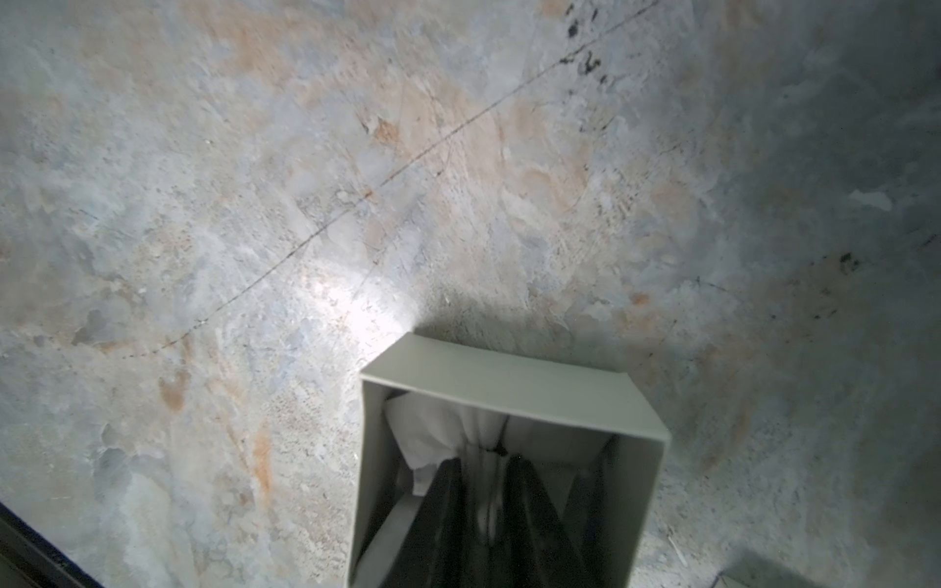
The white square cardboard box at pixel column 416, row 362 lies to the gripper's left.
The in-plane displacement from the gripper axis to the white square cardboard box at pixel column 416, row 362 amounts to 1.9 cm left and 2.7 cm up.
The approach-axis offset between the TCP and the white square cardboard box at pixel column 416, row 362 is 1.5 cm.
